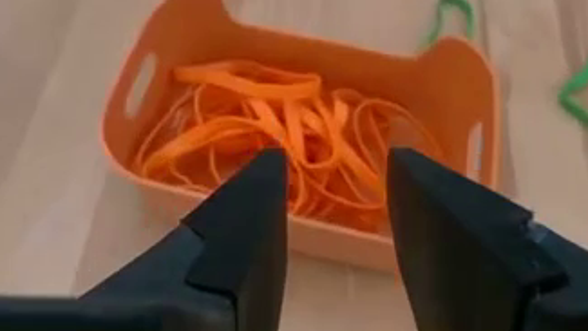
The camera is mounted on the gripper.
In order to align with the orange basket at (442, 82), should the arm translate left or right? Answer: right
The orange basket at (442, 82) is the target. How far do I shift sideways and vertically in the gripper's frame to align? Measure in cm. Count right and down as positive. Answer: [6.3, 3.8]
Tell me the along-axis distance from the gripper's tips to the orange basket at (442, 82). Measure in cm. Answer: 15.9
